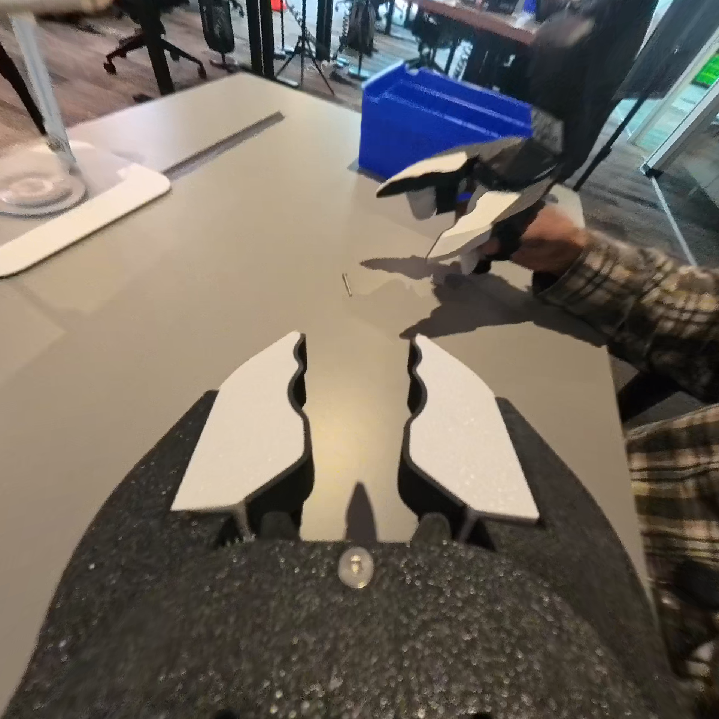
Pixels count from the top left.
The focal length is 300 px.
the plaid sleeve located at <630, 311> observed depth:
33.8 cm
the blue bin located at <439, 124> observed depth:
41.3 cm
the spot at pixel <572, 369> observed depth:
32.5 cm
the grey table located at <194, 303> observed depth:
28.6 cm
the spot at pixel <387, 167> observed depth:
48.8 cm
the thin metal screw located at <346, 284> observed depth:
33.8 cm
